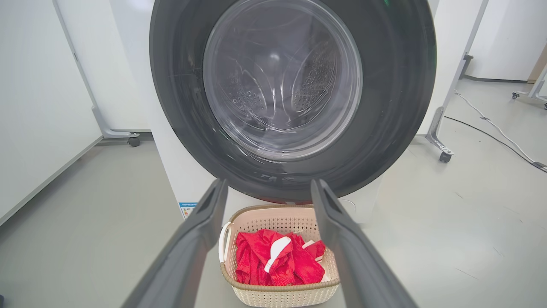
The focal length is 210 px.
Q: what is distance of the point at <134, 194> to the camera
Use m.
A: 0.802 m.
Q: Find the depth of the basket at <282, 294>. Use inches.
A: Around 15.6 in.
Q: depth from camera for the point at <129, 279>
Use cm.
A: Around 52.8 cm.
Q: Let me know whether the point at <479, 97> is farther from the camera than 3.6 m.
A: no
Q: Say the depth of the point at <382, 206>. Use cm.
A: It's about 75.4 cm away.
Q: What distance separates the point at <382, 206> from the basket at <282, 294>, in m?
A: Around 0.529 m.
